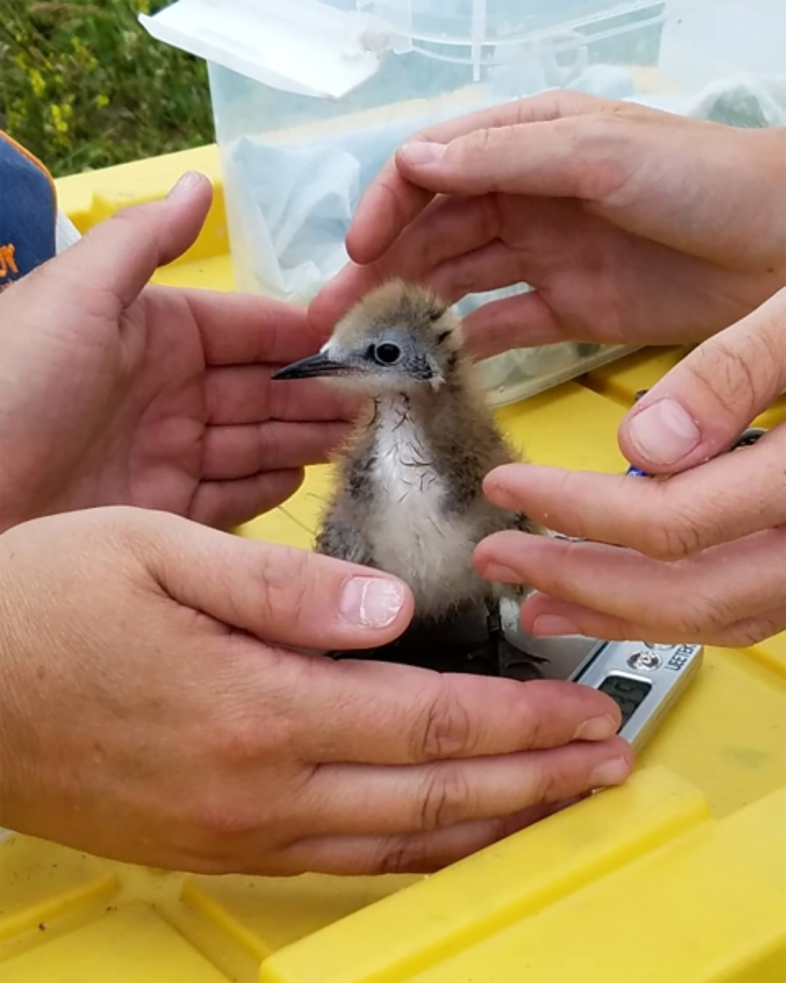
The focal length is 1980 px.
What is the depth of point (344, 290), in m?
0.58
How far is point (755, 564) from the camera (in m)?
0.43
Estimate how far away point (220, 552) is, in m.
0.44
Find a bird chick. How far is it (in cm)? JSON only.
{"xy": [418, 477], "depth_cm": 49.8}
